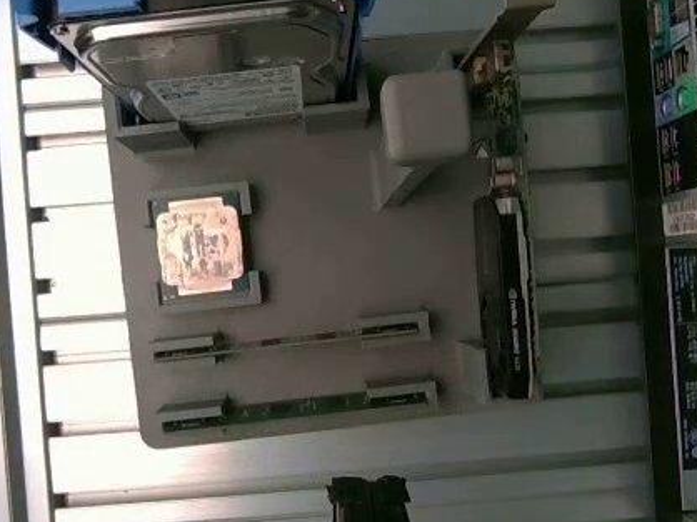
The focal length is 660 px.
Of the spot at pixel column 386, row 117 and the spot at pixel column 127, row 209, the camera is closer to the spot at pixel column 386, row 117.
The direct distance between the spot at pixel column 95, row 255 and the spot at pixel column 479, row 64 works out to 22.5 centimeters.
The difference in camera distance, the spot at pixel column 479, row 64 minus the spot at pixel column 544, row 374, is -6.2 centimeters.
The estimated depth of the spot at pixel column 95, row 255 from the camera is 35.9 centimeters.
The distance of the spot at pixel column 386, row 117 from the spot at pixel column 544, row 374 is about 20.6 centimeters.
